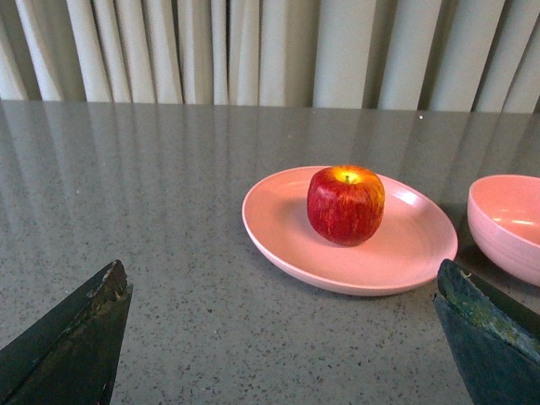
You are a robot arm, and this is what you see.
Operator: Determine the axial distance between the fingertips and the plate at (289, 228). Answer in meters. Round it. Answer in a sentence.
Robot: The plate at (289, 228) lies ahead of the gripper tips, along the gripper axis, by 0.22 m.
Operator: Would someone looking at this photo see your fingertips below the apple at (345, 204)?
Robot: Yes.
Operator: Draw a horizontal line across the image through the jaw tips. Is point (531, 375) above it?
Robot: No.
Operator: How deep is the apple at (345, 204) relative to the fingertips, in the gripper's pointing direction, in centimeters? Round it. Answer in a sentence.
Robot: Along where the gripper points, the separation between its tips and the apple at (345, 204) is 18 cm.
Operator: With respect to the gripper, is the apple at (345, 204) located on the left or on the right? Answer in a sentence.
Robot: Relative to the end effector, the apple at (345, 204) falls on the right.
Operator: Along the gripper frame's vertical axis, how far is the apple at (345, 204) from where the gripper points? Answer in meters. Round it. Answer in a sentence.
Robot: The gripper's vertical error to the apple at (345, 204), expressed in its own frame, is 0.10 m down.
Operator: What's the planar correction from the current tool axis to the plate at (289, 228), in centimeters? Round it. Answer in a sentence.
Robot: The alignment correction needed for the plate at (289, 228) in the tool frame is 4 cm right and 15 cm down.
